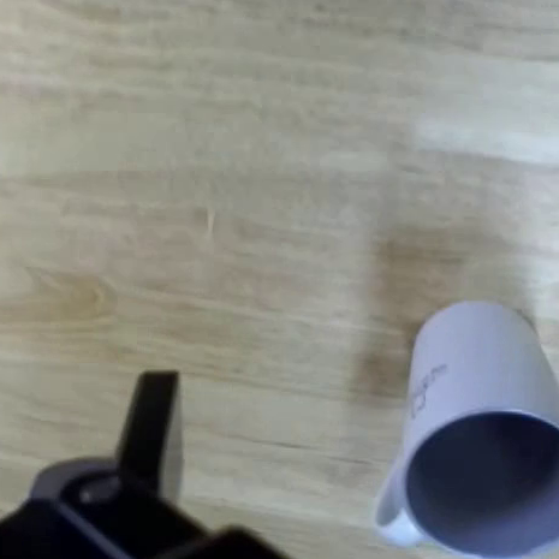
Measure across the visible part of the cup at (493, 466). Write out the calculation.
Actual span: about 12.4 cm
Opposite edges: (472, 557), (528, 324)
Apparent span = sqrt((528 - 472)^2 + (557 - 324)^2) = 240 px
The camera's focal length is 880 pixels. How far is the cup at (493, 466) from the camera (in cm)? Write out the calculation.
Depth = focal length * actual span / apparent span = 880 * 12.4 / 240 = 45.5 cm
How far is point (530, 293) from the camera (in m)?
0.485
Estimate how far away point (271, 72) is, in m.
0.456
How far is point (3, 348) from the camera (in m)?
0.552
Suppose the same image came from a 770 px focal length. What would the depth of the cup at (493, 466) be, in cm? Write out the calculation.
Depth = focal length * actual span / apparent span = 770 * 12.4 / 240 = 39.8 cm
